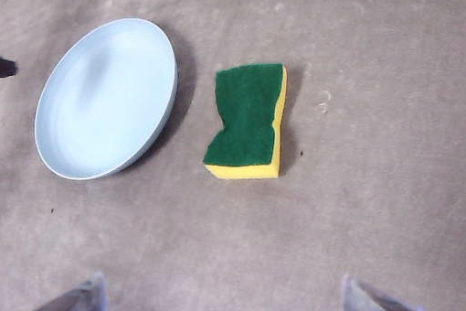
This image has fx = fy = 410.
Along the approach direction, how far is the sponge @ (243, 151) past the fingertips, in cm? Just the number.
23.2
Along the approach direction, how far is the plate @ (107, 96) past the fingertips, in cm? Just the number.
38.5
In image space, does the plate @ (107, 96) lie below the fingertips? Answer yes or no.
No.
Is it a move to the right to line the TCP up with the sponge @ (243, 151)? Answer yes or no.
Yes.
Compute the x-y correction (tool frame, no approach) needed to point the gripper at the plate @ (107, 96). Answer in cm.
13.8 to the left, 1.8 up
